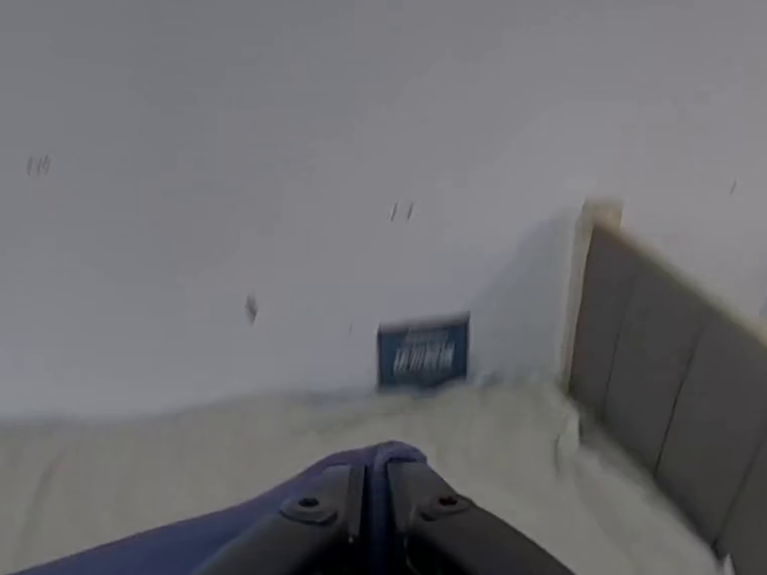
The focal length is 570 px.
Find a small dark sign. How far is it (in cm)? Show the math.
Location: (417, 351)
Edges: (378, 354), (466, 350)
Size in the image = √((466 - 378)² + (354 - 350)²) = 88 px
Real size ≈ 17.3 cm
Distance from the camera = focal length × real size / size in the image = 570 × 17.3 / 88 = 112.1 cm
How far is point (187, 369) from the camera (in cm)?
98.4
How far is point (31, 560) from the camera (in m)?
0.60
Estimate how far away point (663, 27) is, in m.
0.96
